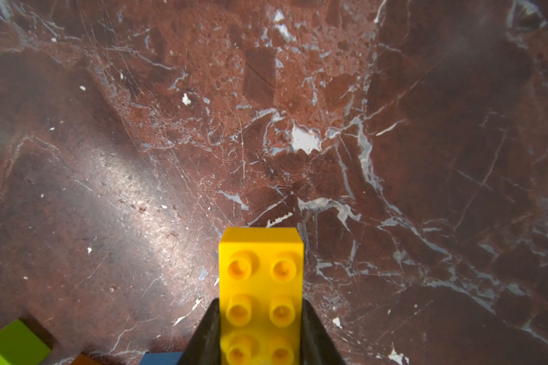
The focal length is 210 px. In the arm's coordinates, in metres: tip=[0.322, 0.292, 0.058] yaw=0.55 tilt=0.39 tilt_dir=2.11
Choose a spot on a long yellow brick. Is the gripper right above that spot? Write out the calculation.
Long yellow brick: at (260, 268)
Spot straight below the gripper: (260, 308)
Offset right in the image ≈ 0.000 m
Offset up in the image ≈ 0.022 m
Image right, in the arm's axes = (cos(yaw), sin(yaw)) = (cos(0.55), sin(0.55)) = (0.853, 0.523)
Image up, in the arm's axes = (-sin(yaw), cos(yaw)) = (-0.523, 0.853)
Move = offset right × image right + offset up × image up = 0.000 × (0.853, 0.523) + 0.022 × (-0.523, 0.853) = (-0.012, 0.019) m
Target = tip + move = (0.322, 0.292) + (-0.012, 0.019) = (0.310, 0.311) m
Length of the move = √((-0.012)² + 0.019²) = 0.022 m
Lined up (within 0.02 m)? 0.022 ≥ 0.02, so no
